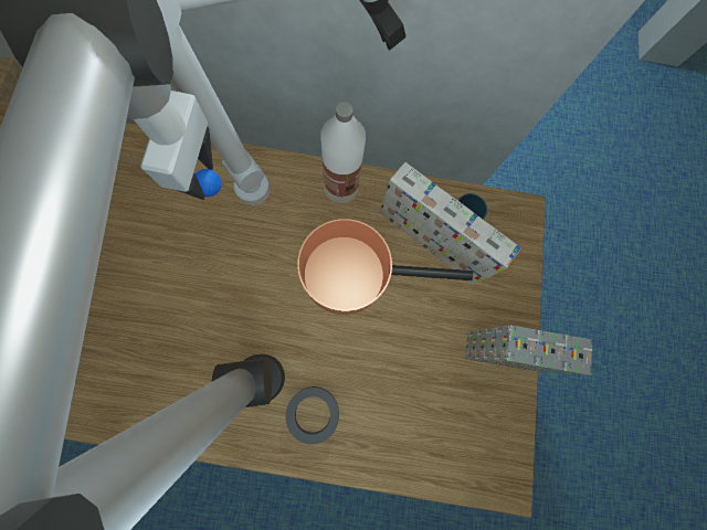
1. whats closer to the camera the box seen at (530, 350) or the pot seen at (354, 266)
the box
2. how far the pot seen at (354, 266) from the bottle seen at (343, 154)
11.3 in
3. i need the depth for the spot at pixel (72, 522)
6.6 in
4. depth check: the spot at pixel (156, 496) vs the spot at pixel (465, 339), which is farther
the spot at pixel (465, 339)
